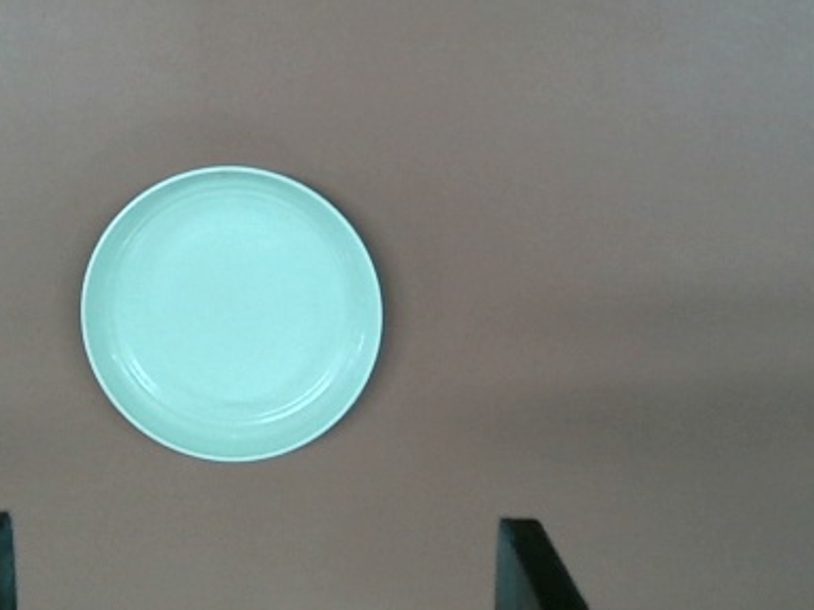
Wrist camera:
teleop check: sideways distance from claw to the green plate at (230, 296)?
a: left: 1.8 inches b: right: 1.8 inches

a

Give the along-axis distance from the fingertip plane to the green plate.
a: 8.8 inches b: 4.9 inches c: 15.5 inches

c

